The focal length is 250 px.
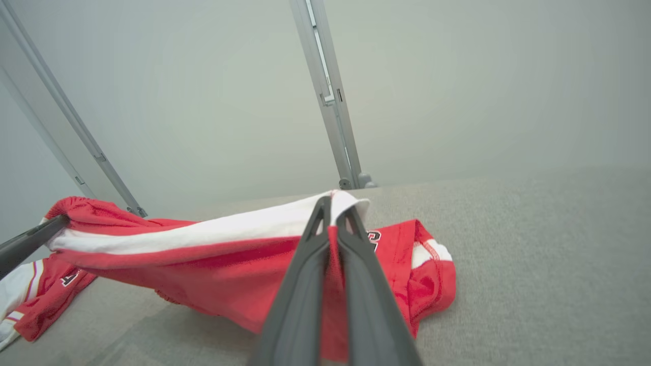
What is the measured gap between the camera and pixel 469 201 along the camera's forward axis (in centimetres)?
34.0

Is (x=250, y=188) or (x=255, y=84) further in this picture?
(x=250, y=188)

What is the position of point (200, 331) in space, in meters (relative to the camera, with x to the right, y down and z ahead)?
(-0.134, 0.161, 0.264)

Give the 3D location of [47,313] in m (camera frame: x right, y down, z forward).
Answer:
(-0.408, 0.195, 0.344)

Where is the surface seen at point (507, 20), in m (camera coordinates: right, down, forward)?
(0.398, -0.351, 0.532)

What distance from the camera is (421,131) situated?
0.69 meters

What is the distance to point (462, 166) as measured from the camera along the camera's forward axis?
0.69 metres

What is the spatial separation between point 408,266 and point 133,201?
1.31 metres

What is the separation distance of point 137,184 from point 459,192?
1.25 meters

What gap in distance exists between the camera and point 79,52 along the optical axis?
0.78 meters

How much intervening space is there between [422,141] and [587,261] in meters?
0.51

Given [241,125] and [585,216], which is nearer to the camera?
[585,216]

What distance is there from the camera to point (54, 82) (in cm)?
87.9

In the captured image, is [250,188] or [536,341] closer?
[536,341]

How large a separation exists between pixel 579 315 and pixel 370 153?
60.8cm

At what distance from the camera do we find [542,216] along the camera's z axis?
0.28 m

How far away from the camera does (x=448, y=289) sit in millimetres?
214

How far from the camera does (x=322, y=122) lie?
0.74m

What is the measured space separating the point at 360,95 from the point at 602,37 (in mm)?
532

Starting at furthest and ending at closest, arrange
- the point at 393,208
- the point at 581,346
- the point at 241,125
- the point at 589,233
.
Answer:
the point at 241,125, the point at 393,208, the point at 589,233, the point at 581,346

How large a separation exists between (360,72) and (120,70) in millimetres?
770

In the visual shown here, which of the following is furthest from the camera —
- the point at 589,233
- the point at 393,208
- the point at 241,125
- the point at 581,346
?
the point at 241,125

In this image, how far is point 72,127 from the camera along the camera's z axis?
90.3cm
